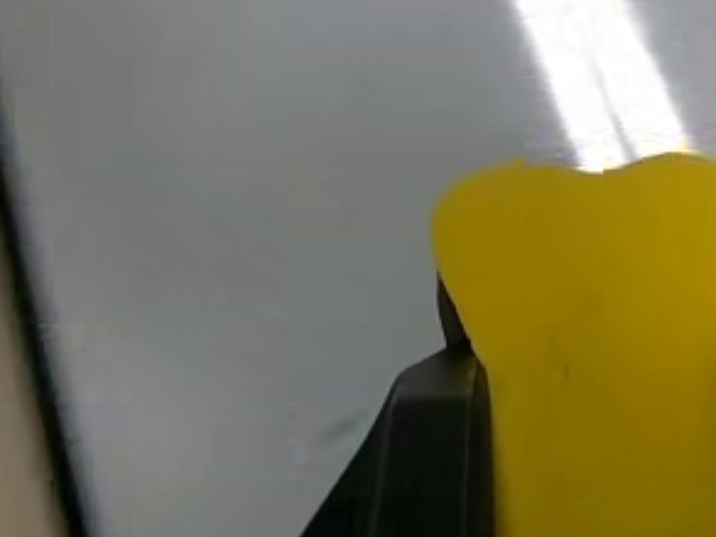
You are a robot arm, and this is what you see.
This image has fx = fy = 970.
What is the distance between the camera and the spot at pixel (x=491, y=530)?
[A] 16 centimeters [B] 31 centimeters [C] 8 centimeters [D] 4 centimeters
C
What is the distance between the camera and the spot at pixel (x=567, y=440)?
[A] 4 centimeters [B] 8 centimeters
B
What is the distance between the camera and the spot at pixel (x=709, y=479)?
[A] 14 centimeters [B] 26 centimeters [C] 8 centimeters [D] 46 centimeters
C
What is the distance between the camera and the spot at pixel (x=604, y=180)?
[A] 5 centimeters [B] 9 centimeters
B
What is the distance between the camera and the spot at pixel (x=361, y=535)?
[A] 4 centimeters [B] 2 centimeters [C] 7 centimeters
C
